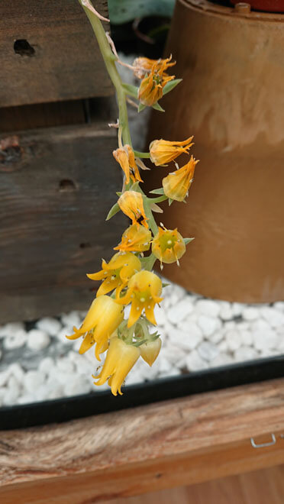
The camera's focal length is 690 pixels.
1. For pixel (69, 56) and the open yellow flower @ (98, 324), whose distance to the camera is larger?
Options: pixel (69, 56) | the open yellow flower @ (98, 324)
pixel (69, 56)
2. Given the cluster of yellow flowers and pixel (53, 21), return the one closer to the camera.
Options: the cluster of yellow flowers | pixel (53, 21)
the cluster of yellow flowers
3. Not the pixel distance, the real one: how far is the cluster of yellow flowers @ (133, 247) from the open yellow flower @ (98, 324)?
22 millimeters
4. Is pixel (16, 97) less than 100 millimeters out from the lens?
Options: Yes | No
No
5. Can you tell if pixel (240, 88) is more than 120 millimeters away from the camera?
Options: No | Yes
Yes
